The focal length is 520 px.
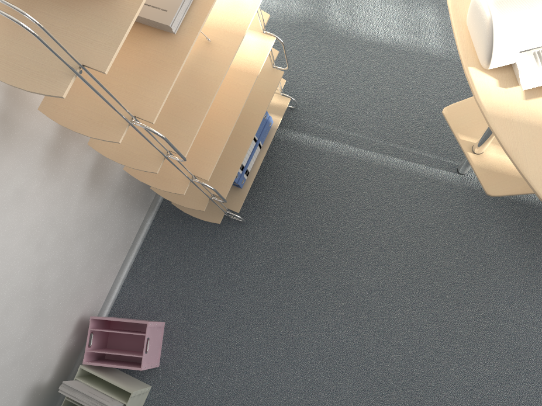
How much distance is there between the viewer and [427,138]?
226 centimetres

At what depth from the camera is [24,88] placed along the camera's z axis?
0.98 m

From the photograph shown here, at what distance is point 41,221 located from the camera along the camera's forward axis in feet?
5.40

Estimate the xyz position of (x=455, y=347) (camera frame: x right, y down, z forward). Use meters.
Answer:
(0.73, 0.58, 2.05)

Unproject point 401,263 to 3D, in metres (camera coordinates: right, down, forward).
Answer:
(0.54, 0.25, 2.15)

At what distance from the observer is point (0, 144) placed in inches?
53.8

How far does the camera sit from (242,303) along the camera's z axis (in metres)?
2.21

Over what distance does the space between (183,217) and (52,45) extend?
139 cm

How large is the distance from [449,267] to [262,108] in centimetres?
100

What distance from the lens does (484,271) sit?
210cm

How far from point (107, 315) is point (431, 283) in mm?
1389

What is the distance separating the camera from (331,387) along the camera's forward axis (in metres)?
2.08

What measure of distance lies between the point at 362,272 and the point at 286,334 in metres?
0.41

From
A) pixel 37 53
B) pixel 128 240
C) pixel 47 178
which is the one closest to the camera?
pixel 37 53

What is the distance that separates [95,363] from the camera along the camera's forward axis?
2.04 metres

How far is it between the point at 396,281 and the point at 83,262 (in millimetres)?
1246

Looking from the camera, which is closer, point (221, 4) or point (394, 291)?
point (221, 4)

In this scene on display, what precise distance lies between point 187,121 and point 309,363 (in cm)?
116

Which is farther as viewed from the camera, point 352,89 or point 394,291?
point 352,89

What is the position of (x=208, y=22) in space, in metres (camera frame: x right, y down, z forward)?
(-0.18, -0.53, 1.53)

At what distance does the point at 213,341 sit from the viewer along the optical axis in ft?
7.18

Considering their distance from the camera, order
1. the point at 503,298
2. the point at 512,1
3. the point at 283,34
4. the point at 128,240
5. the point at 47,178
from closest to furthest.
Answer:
the point at 512,1 → the point at 47,178 → the point at 503,298 → the point at 128,240 → the point at 283,34

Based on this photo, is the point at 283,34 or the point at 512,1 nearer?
the point at 512,1
